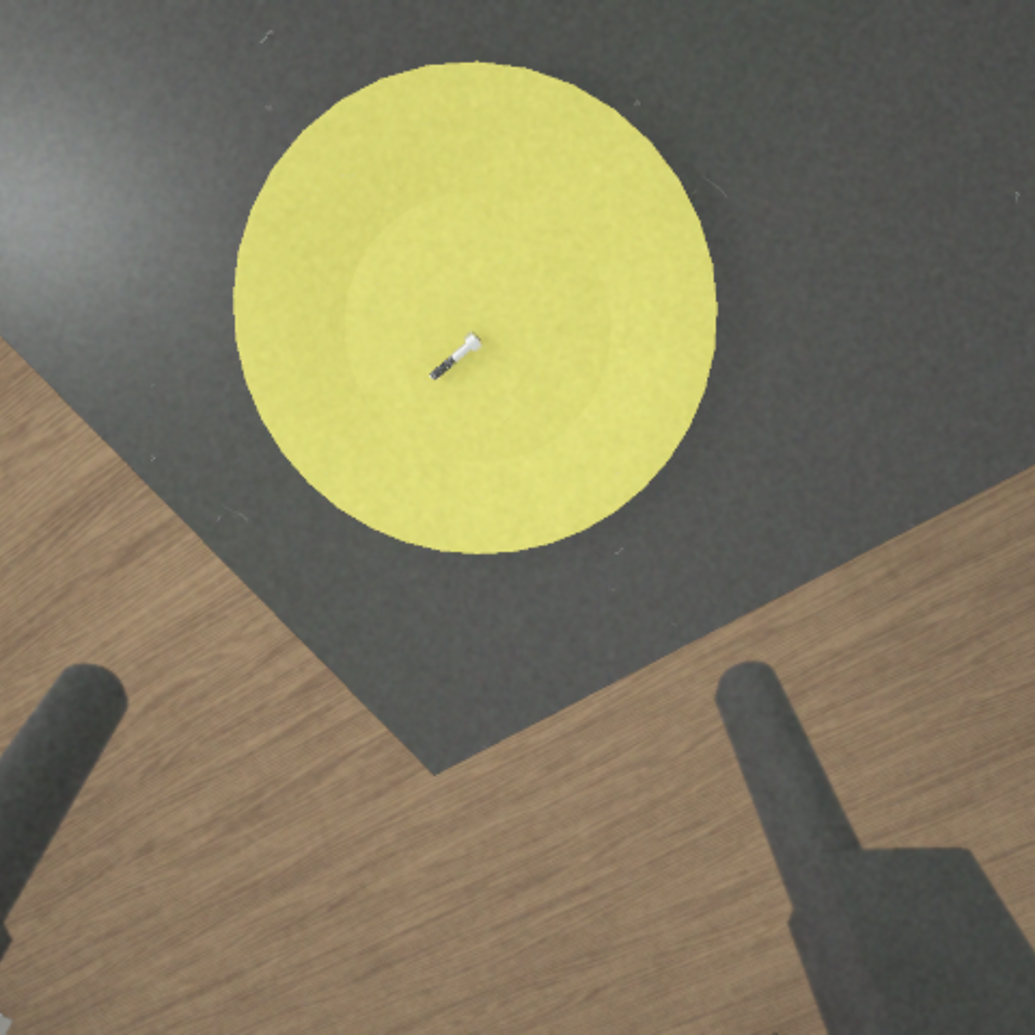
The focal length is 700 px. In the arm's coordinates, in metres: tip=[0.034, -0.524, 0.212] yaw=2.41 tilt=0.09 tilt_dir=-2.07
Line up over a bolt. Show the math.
Bolt: at (458, 354)
Spot straight below the gripper: (479, 335)
Gap right in the picture ≈ -0.012 m
Gap up in the picture ≈ -0.009 m
Picture right, in the arm's axes = (cos(yaw), sin(yaw)) = (cos(2.41), sin(2.41)) = (-0.744, 0.668)
Picture up, in the arm's axes = (-sin(yaw), cos(yaw)) = (-0.668, -0.744)
Move = gap right · picture right + gap up · picture up = -0.012 · (-0.744, 0.668) + (-0.009) · (-0.668, -0.744) = (0.015, -0.001) m
Goal = tip + move = (0.034, -0.524) + (0.015, -0.001) = (0.049, -0.525) m
Length of the move = √(0.015² + (-0.001)²) = 0.015 m
Lined up to begin with (within 0.02 m)? 0.015 < 0.02, so yes
